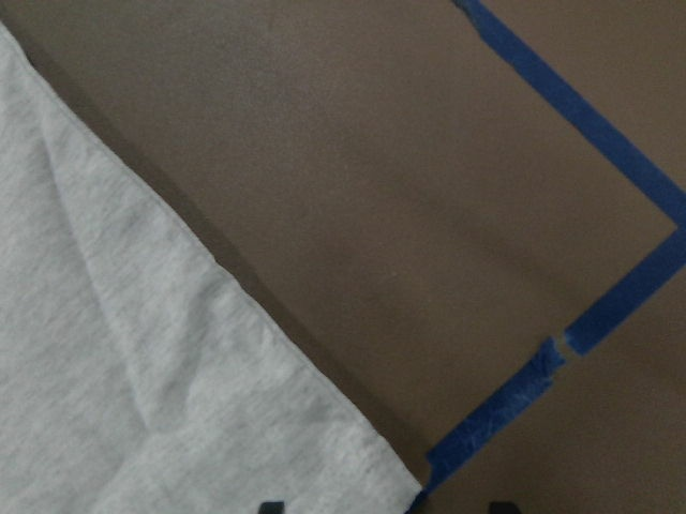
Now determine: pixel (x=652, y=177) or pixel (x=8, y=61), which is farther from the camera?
Pixel (x=8, y=61)
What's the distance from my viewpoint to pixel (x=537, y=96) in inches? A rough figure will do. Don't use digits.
Seven inches
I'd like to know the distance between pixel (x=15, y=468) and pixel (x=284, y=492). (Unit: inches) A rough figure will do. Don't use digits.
Four inches
